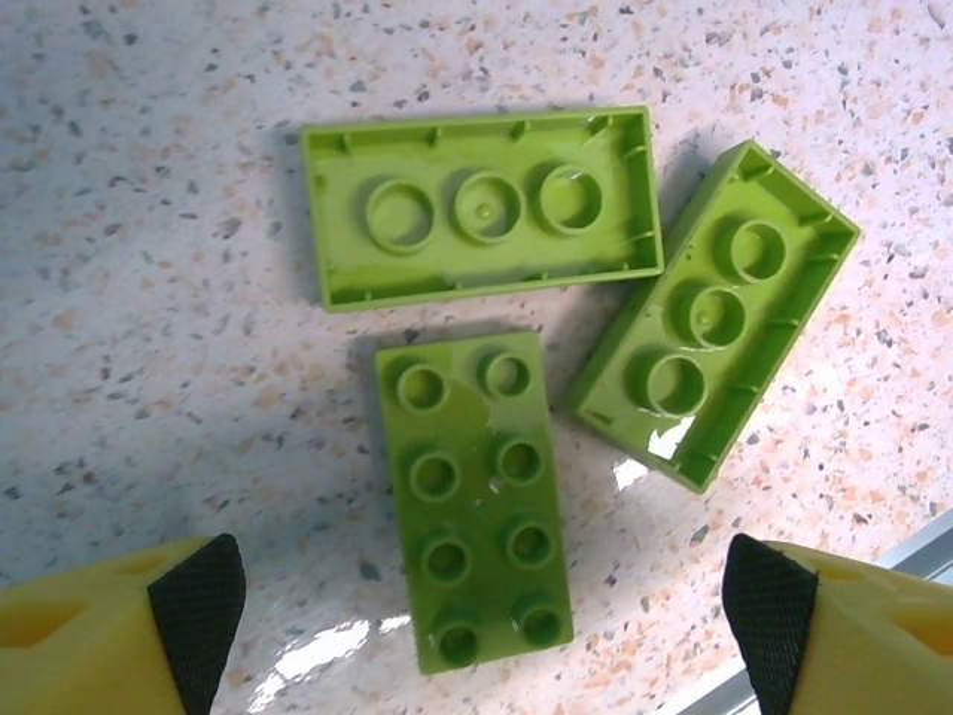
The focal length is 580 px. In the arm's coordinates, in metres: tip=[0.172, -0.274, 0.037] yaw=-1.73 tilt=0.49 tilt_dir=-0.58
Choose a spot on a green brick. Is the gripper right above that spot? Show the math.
Green brick: at (465, 408)
Spot straight below the gripper: (466, 536)
Gap right in the image: about 0.000 m
Gap up in the image: about 0.024 m
Image right, in the arm's axes = (cos(yaw), sin(yaw)) = (cos(-1.73), sin(-1.73)) = (-0.159, -0.987)
Image up, in the arm's axes = (-sin(yaw), cos(yaw)) = (0.987, -0.159)
Move = gap right * image right + gap up * image up = 0.000 * (-0.159, -0.987) + 0.024 * (0.987, -0.159) = (0.024, -0.004) m
New position = tip + move = (0.172, -0.274) + (0.024, -0.004) = (0.196, -0.278) m
Distance to move = sqrt(0.024^2 + (-0.004)^2) = 0.024 m
Lined up (within 0.02 m)? 0.024 >= 0.02, so no
